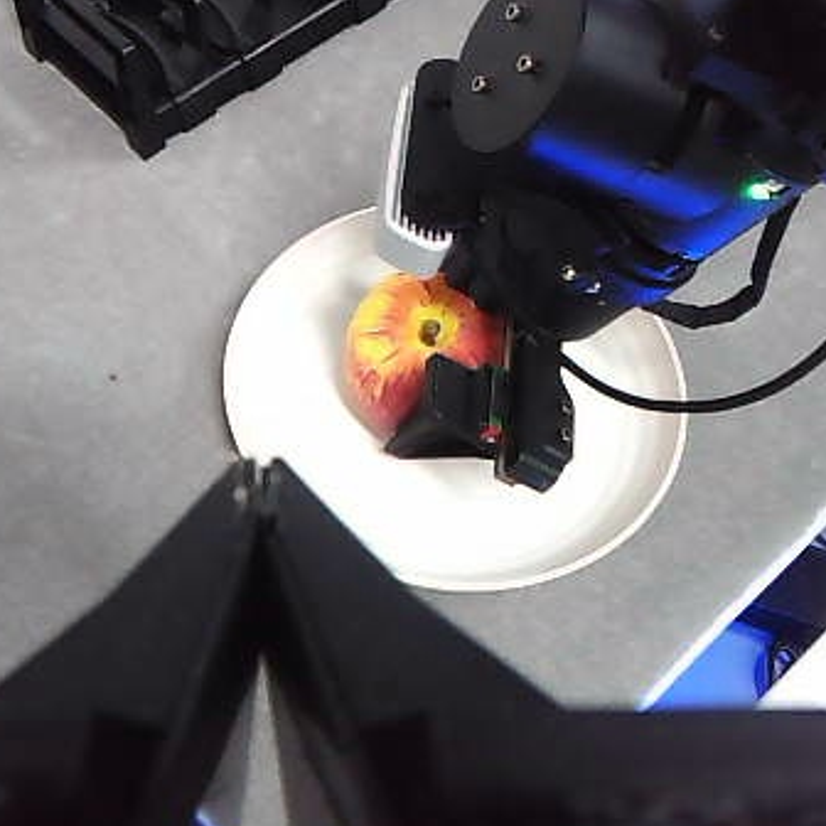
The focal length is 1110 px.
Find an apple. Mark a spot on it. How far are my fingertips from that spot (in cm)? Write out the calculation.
Where the fingertips would meet: pixel (268, 537), depth ≈ 12.3 cm
Apple: pixel (414, 318), depth ≈ 47.5 cm
Forward = object depth − fingertip depth = 47.5 − 12.3 = 35.2 cm
Right of the fingertips ≈ 6.5 cm
Down from the fingertips ≈ -0.9 cm
Total distance = √(forward² + right² + down²) = √(35.2² + 6.5² + (-0.9)²) = 35.8 cm
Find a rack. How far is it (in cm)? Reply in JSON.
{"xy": [205, 20], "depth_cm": 59.4}
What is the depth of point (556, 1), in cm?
32.8
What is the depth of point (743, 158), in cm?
33.0
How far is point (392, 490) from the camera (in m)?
0.477
